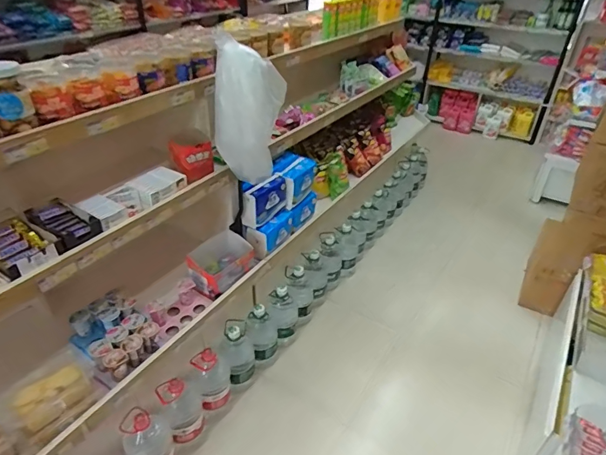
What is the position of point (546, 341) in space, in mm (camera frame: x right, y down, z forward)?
(1178, 552, 2035)

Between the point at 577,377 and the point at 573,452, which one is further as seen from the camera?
the point at 577,377

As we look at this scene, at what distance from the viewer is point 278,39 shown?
187.2cm

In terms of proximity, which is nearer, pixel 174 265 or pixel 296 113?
pixel 174 265

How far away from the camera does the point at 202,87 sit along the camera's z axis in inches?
61.86

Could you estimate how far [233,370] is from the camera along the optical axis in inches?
69.08

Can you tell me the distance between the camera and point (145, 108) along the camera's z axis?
1.338 metres

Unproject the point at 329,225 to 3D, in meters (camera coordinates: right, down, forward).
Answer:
(0.145, -0.013, 2.281)

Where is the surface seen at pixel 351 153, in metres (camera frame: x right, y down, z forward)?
(0.283, -0.435, 2.469)

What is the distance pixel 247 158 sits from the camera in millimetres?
1426

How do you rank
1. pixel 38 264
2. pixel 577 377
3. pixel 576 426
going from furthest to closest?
1. pixel 577 377
2. pixel 576 426
3. pixel 38 264

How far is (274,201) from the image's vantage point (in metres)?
1.783

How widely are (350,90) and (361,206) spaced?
676 mm

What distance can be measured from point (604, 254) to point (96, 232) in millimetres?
2092

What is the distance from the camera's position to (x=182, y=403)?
1.620m

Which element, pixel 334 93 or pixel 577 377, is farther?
pixel 334 93

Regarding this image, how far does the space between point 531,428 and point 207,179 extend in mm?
1590

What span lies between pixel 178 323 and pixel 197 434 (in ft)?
1.466

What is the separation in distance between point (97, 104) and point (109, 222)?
36.7cm

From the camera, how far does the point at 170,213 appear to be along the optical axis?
4.613ft

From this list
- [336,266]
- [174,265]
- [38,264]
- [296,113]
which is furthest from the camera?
[336,266]

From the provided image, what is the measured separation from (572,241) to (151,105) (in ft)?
6.436

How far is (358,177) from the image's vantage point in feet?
8.137
